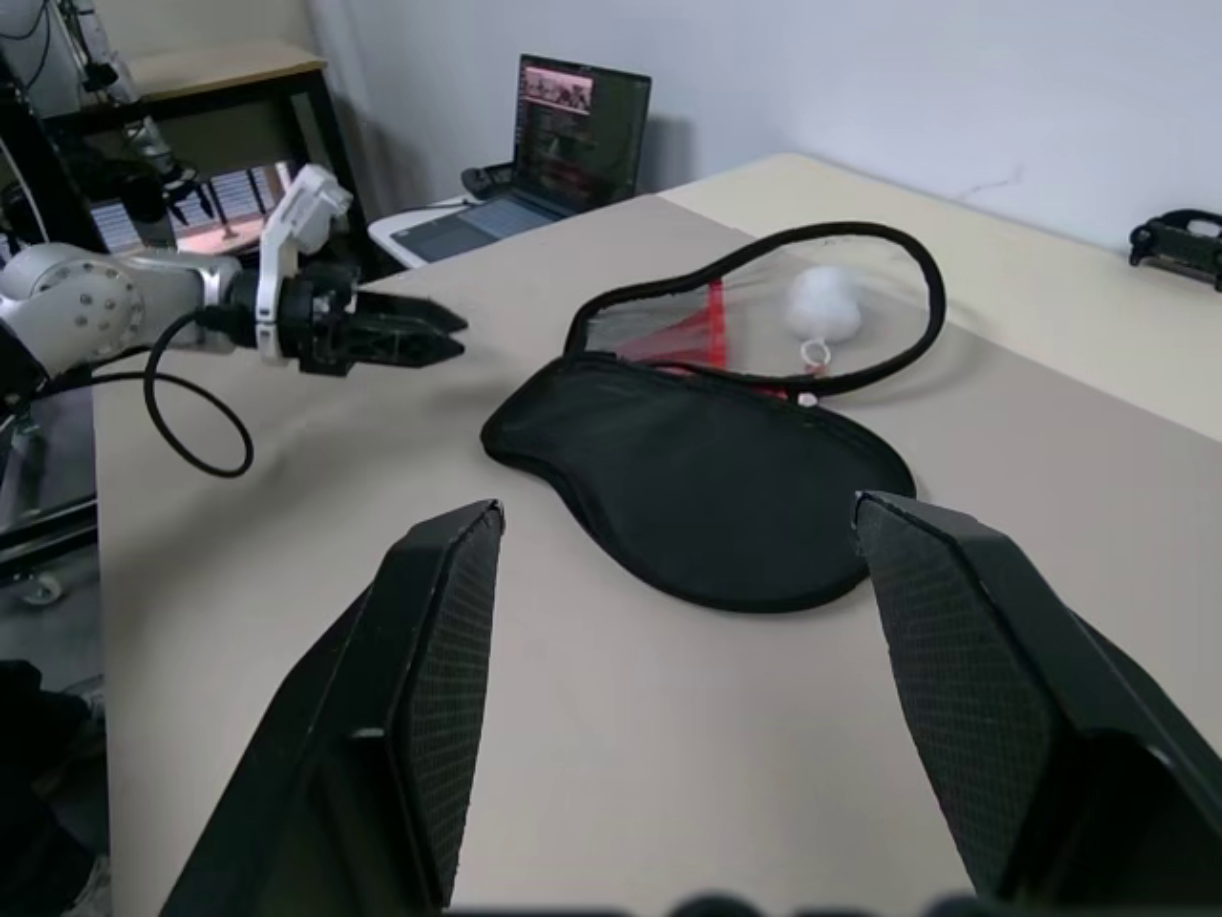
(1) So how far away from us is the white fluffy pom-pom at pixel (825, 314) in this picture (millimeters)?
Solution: 561mm
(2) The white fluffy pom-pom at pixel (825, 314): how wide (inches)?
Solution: 2.0in
